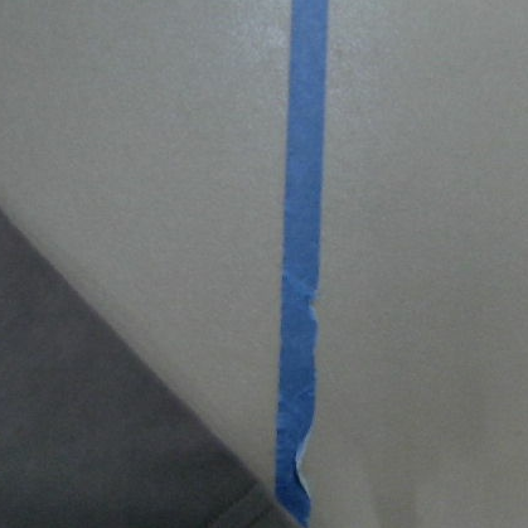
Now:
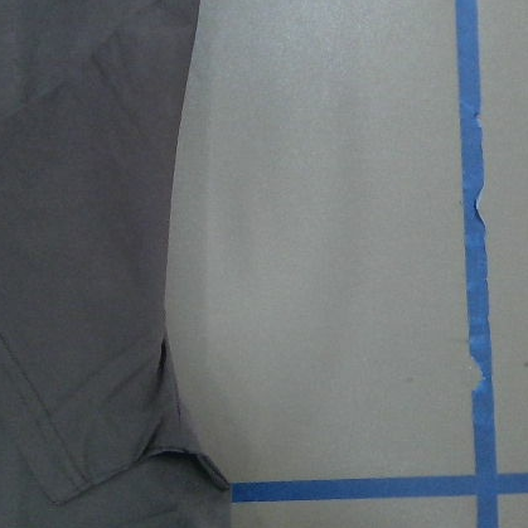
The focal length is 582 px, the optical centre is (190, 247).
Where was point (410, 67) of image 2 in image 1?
[203, 203]
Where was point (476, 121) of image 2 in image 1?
[309, 310]
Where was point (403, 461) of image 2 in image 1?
out of view
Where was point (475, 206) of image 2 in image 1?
[295, 461]
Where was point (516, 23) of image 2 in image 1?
[389, 146]
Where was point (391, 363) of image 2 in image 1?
out of view
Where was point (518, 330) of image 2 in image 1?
out of view
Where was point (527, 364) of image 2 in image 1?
out of view
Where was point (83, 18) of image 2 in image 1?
out of view
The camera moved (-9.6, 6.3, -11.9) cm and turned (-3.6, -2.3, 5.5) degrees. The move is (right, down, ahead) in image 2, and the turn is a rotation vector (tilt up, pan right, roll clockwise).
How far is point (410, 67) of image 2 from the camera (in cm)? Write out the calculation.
In image 1: (203, 203)
Lens distortion: small
Corrected for the turn = (203, 203) rotated by (3.6, 2.3, -5.5) degrees = (220, 164)
Disparity in x = 220 − 410 = -190 px
Pixels from centre = 220 − 190 = 30 px
Depth = (focal length × move right − pixels from centre × move ahead) ÷ disparity = (582 × (-9.6) − 30 × (-11.9)) ÷ (-190) = (-5587.2 − (-357)) ÷ (-190) = -5230.2 ÷ (-190) = 27.5 cm
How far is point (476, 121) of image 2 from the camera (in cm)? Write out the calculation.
In image 1: (309, 310)
Lens distortion: small
Corrected for the turn = (309, 310) rotated by (3.6, 2.3, -5.5) degrees = (337, 261)
Disparity in y = 261 − 121 = 140 px
Pixels from centre = 261 − 247 = 14 px
Depth = (focal length × move down − pixels from centre × move ahead) ÷ disparity = (582 × 6.3 − 14 × (-11.9)) ÷ 140 = (3666.6 − (-166.6)) ÷ 140 = 3833.2 ÷ 140 = 27.4 cm
